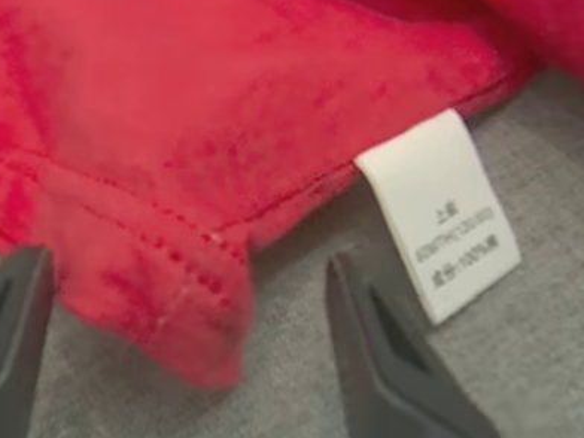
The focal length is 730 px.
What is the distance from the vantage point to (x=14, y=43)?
0.493 feet

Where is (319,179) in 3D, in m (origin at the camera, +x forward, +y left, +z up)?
(0.125, -0.004, 0.007)

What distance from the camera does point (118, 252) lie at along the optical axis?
10.3 cm

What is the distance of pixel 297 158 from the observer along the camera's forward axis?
0.127 meters

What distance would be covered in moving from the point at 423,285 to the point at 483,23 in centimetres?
6.9

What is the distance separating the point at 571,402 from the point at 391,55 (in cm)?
7.2

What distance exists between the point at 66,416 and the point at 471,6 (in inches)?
4.80

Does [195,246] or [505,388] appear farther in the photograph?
[505,388]

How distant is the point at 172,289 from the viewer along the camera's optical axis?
101 millimetres

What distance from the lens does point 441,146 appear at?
0.442 feet

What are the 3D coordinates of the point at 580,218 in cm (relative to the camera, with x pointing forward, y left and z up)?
(15.1, -5.5, 0.0)

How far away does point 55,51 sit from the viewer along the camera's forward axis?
0.143 m

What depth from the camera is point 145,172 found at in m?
0.115

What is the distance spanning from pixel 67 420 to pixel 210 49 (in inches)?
2.99

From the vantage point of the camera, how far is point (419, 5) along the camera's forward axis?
0.168 metres

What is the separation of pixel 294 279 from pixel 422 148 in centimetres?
3.2

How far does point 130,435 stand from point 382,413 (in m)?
0.048

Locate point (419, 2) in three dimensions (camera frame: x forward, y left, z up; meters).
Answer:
(0.168, -0.027, 0.048)

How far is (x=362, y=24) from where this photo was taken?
0.530 ft
